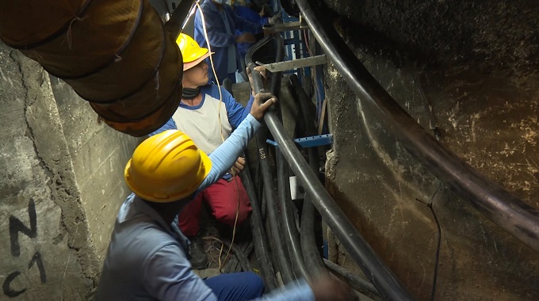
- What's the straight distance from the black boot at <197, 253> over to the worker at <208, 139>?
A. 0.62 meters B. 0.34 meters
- A
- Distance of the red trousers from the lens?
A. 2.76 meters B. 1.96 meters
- A
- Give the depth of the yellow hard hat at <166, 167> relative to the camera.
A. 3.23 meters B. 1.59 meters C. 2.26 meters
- B
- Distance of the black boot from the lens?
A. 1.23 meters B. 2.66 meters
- B
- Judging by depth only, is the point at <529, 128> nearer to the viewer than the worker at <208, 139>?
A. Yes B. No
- A
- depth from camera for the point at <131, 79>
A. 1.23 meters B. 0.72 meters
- A
